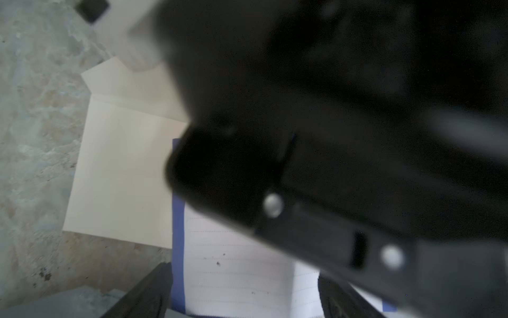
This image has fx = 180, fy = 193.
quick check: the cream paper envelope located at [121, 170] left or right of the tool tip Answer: left
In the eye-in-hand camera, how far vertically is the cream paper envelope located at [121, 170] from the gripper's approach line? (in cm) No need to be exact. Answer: 2 up
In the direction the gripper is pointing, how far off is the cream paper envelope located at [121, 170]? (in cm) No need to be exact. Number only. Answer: 7
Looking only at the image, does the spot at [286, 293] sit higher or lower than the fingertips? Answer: lower
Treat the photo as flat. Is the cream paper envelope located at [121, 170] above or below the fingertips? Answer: above
